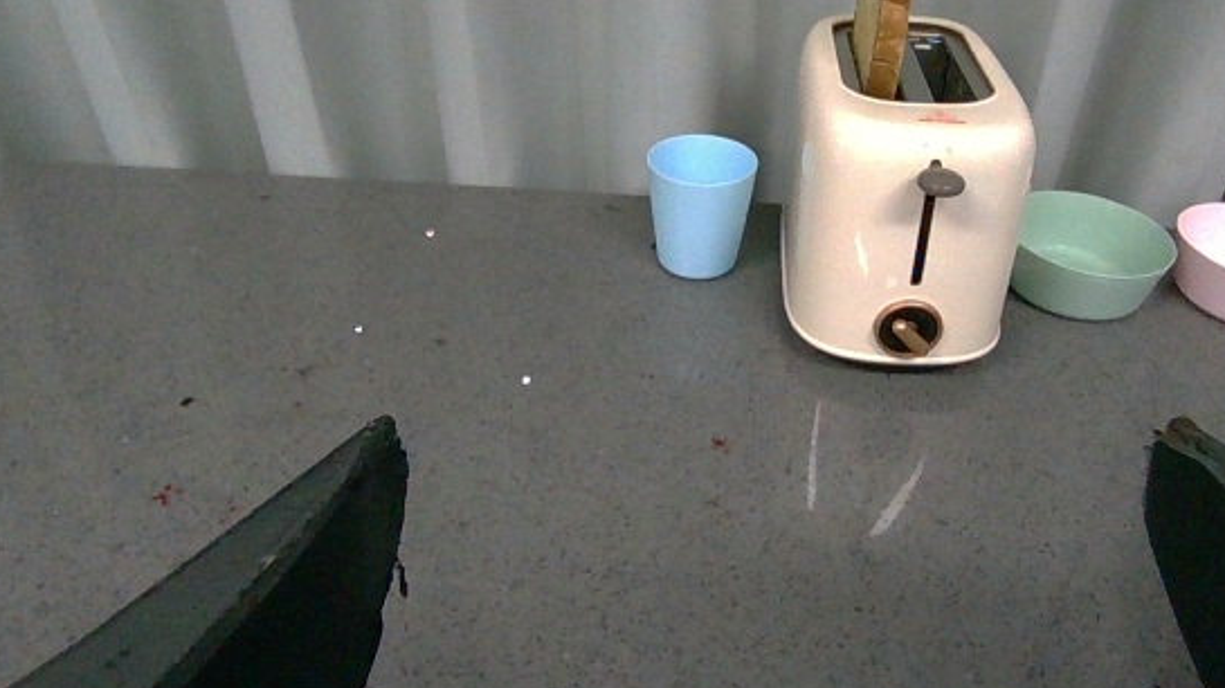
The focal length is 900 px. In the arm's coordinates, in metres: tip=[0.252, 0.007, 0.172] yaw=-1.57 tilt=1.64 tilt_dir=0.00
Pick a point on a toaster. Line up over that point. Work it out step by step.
Toaster: at (909, 183)
Spot straight below the gripper: below the image
Offset right in the image ≈ 0.112 m
Offset up in the image ≈ 0.370 m
Image right, in the arm's axes = (cos(yaw), sin(yaw)) = (cos(-1.57), sin(-1.57)) = (0.001, -1.000)
Image up, in the arm's axes = (-sin(yaw), cos(yaw)) = (1.000, 0.001)
Move = offset right × image right + offset up × image up = 0.112 × (0.001, -1.000) + 0.370 × (1.000, 0.001) = (0.370, -0.112) m
New position = tip + move = (0.252, 0.007) + (0.370, -0.112) = (0.622, -0.105) m
Distance to move = √(0.370² + (-0.112)²) = 0.387 m
Lined up to begin with (within 0.02 m)? 0.387 ≥ 0.02, so no
